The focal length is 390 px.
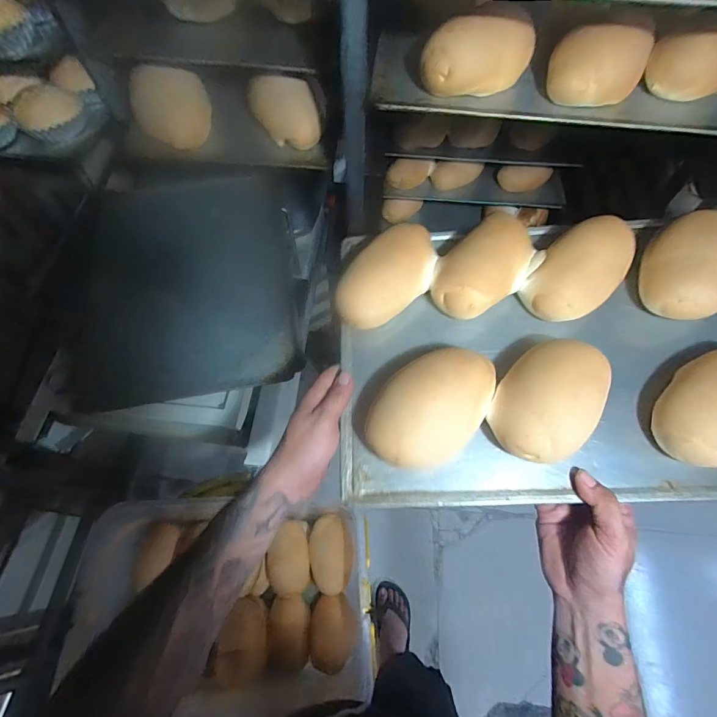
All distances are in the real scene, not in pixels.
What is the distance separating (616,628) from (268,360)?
0.51m

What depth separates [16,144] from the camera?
0.59 m

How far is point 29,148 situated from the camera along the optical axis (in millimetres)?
603

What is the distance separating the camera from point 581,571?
1.151ft

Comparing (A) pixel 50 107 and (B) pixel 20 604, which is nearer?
(A) pixel 50 107

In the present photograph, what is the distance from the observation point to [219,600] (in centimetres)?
34.8

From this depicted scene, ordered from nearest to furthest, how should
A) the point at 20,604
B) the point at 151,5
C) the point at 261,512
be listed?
the point at 261,512 → the point at 151,5 → the point at 20,604

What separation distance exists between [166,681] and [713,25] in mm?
776

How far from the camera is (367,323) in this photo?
1.429 feet

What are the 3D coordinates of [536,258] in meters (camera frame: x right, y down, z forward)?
(0.205, -0.116, 0.450)

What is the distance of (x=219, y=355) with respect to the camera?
0.60 meters

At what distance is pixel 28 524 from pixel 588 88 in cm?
148.1

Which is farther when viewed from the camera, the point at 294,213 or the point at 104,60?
the point at 294,213

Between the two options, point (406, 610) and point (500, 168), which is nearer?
point (500, 168)

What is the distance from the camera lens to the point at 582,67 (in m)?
0.39

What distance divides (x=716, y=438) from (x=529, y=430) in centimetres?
16.0

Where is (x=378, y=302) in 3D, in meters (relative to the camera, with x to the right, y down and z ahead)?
(0.022, -0.062, 0.427)

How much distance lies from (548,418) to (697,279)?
231 mm

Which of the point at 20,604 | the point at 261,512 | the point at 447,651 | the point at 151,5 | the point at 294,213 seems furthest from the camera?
the point at 447,651

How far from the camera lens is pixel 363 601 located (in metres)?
0.65

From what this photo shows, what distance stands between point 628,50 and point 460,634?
1462mm

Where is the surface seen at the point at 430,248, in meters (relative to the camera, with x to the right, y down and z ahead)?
(0.083, -0.126, 0.449)

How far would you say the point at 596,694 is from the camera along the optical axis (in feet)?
1.12
